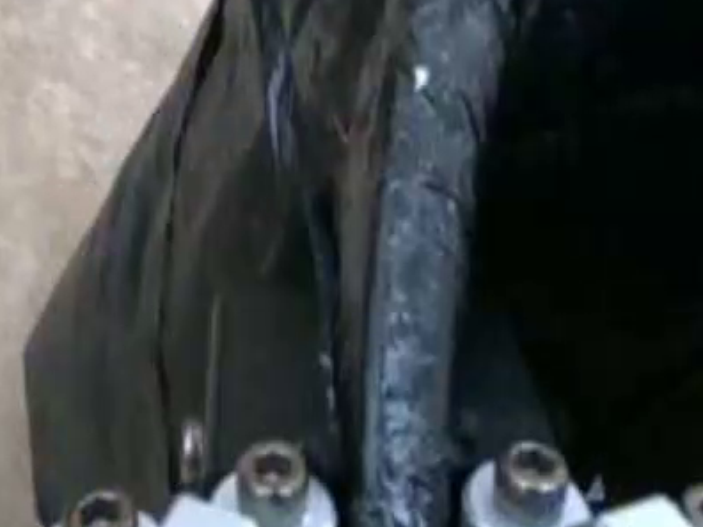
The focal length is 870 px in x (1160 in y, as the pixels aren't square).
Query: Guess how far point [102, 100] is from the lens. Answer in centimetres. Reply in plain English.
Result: 47.3 cm, roughly.
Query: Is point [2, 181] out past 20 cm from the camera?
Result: yep
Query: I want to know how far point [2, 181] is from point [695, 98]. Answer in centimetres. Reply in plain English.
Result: Straight line: 32.5 cm.
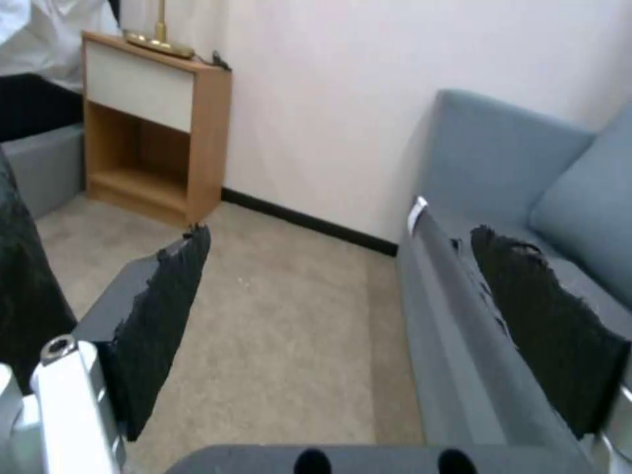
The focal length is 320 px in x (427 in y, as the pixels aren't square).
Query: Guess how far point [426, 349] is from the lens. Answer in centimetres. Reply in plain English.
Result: 78.4 cm, roughly.
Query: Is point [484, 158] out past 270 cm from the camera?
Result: nope
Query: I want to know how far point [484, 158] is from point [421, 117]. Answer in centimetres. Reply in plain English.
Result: Straight line: 27.6 cm.
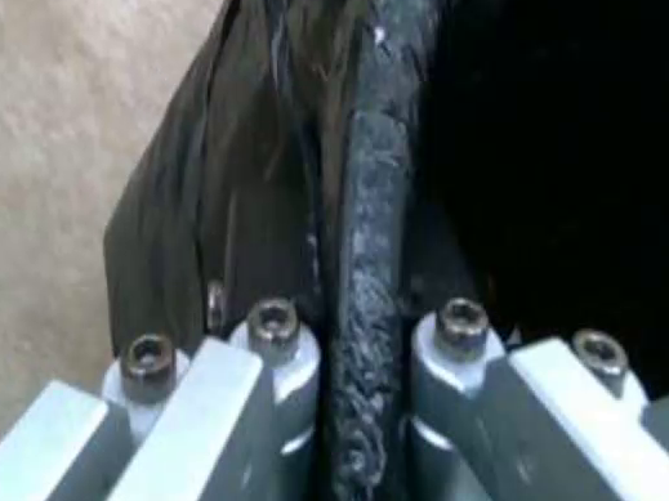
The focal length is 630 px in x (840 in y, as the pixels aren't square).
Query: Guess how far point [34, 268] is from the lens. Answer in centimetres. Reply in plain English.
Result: 38.4 cm, roughly.
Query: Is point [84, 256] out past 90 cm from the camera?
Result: nope
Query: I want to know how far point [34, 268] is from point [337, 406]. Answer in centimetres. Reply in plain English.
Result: Straight line: 34.9 cm.
